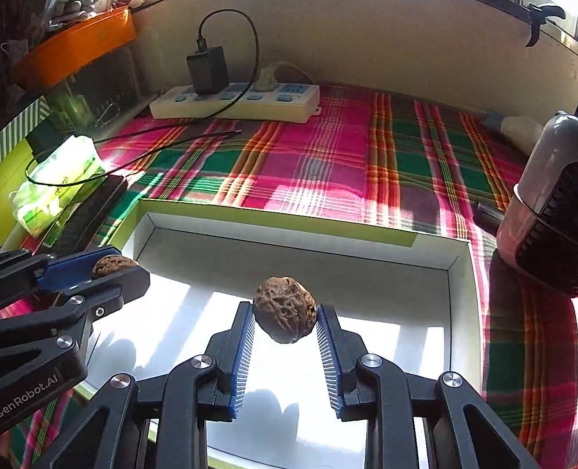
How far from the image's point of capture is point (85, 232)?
0.209 meters

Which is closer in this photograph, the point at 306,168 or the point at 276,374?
the point at 276,374

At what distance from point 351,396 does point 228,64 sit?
492mm

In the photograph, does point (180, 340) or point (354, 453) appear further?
point (180, 340)

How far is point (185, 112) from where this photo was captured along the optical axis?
0.347 metres

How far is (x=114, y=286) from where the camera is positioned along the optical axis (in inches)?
4.46

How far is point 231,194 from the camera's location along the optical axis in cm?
23.5

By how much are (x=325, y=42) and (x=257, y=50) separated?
106 millimetres

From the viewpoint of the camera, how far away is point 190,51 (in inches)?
15.42

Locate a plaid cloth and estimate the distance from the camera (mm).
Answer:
[329,165], 252 mm

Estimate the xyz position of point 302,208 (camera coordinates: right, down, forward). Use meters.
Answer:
(0.011, -0.021, 0.220)

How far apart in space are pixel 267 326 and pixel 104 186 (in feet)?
0.852

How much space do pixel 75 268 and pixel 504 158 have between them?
1.469 feet

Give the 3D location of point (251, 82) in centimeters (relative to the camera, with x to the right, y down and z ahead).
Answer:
(-4.9, -20.5, 32.2)

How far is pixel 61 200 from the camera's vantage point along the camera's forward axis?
9.36 inches

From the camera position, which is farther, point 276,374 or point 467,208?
point 467,208

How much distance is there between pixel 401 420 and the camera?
5.2 cm

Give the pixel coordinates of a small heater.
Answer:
(571,219)

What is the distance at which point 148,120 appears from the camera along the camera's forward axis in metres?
0.374
